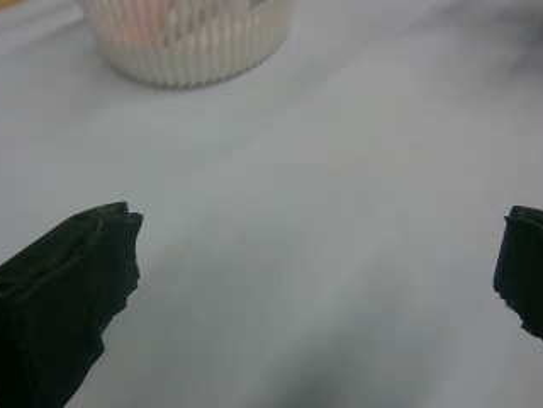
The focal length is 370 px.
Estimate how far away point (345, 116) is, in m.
0.24
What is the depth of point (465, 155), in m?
0.22
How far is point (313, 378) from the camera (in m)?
0.15
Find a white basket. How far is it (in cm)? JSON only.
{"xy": [179, 43], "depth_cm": 22.2}
